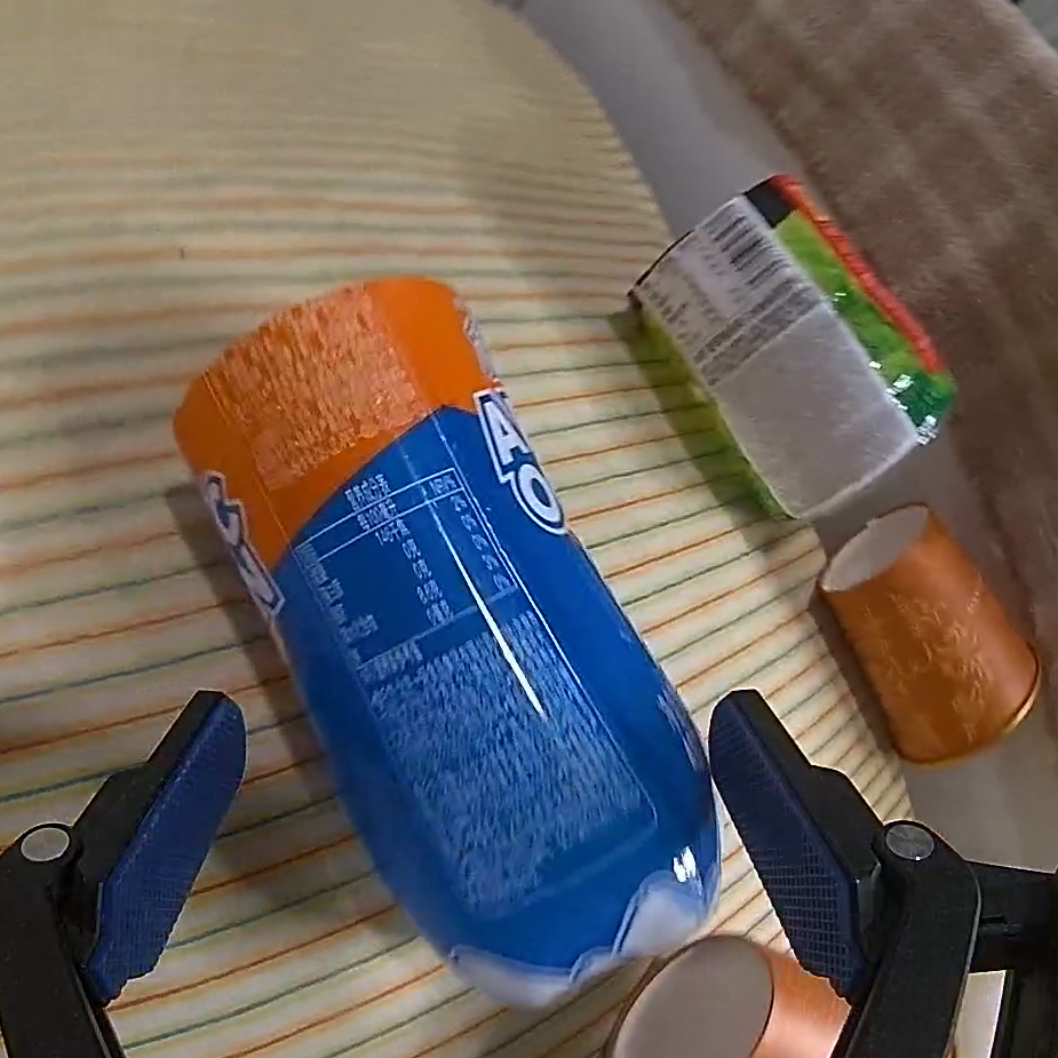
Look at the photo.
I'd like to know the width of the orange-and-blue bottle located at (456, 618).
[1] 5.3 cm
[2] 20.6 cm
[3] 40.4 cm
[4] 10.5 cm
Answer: [1] 5.3 cm
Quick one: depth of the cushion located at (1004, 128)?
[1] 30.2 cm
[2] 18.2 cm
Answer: [2] 18.2 cm
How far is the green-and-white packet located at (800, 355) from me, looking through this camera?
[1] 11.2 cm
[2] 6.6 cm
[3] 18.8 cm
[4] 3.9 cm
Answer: [3] 18.8 cm
